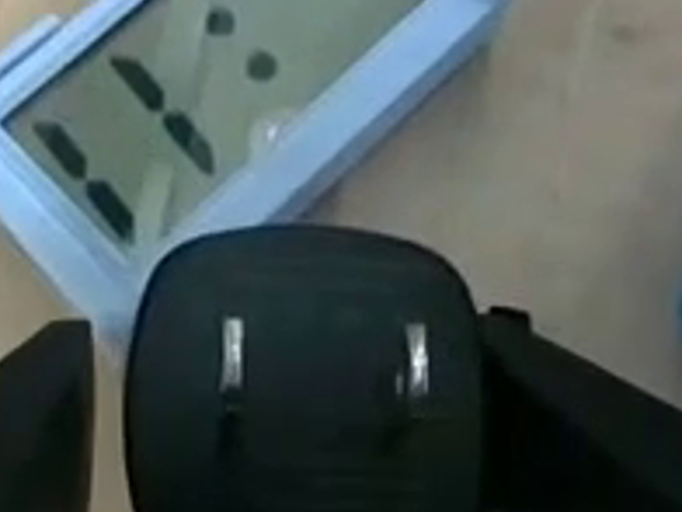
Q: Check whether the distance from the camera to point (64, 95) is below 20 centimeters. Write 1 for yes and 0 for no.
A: 1
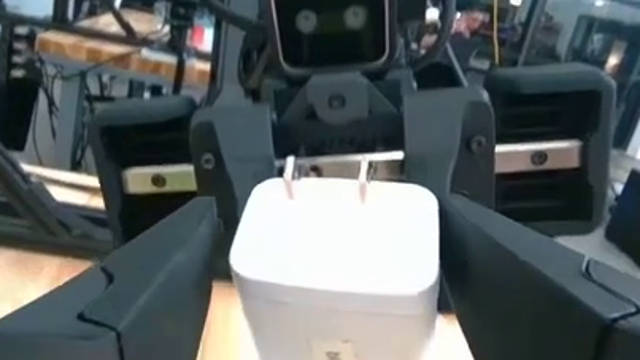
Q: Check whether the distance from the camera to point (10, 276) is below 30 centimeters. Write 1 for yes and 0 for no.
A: 0
